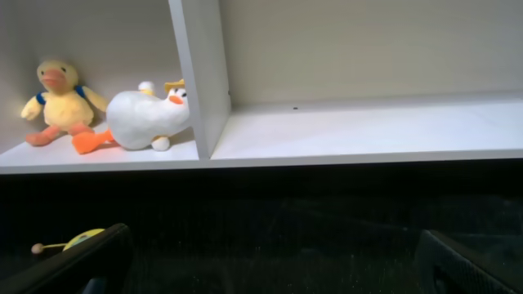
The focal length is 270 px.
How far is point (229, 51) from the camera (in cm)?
44.4
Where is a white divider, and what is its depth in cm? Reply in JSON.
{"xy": [197, 21], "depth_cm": 29.3}
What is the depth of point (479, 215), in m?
0.326
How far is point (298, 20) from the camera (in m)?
0.423
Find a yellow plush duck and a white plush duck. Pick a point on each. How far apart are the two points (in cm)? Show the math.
Yellow plush duck: at (68, 111), depth ≈ 40.9 cm
White plush duck: at (148, 118), depth ≈ 33.0 cm
Difference across the image ≈ 15.9 cm
Depth difference = 40.9 - 33.0 = 7.9 cm
Straight-line distance = √(difference across the image² + depth difference²) = √(15.9² + 7.9²) = 17.8 cm
